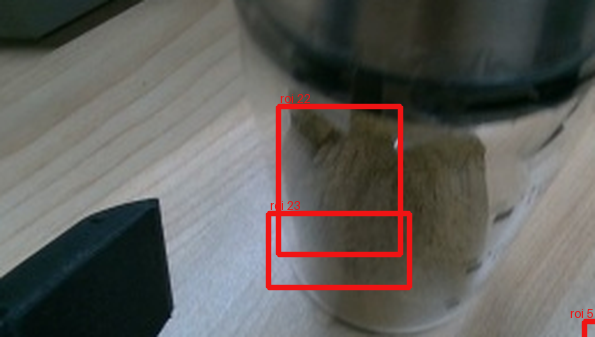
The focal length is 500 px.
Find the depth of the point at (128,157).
It's roughly 18.8 cm from the lens.
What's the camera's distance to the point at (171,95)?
Looks like 20.3 cm.
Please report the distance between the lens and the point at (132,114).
20.0 cm or so.
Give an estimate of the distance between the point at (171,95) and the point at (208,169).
Around 4.1 cm, point to point.
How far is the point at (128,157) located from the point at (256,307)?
approx 7.8 cm
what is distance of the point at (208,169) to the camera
Around 18.0 cm.
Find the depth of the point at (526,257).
The depth is 14.3 cm.
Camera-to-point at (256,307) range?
Somewhere near 14.6 cm.
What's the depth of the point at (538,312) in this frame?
Approximately 13.3 cm.
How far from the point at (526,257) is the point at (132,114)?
Somewhere around 15.1 cm.
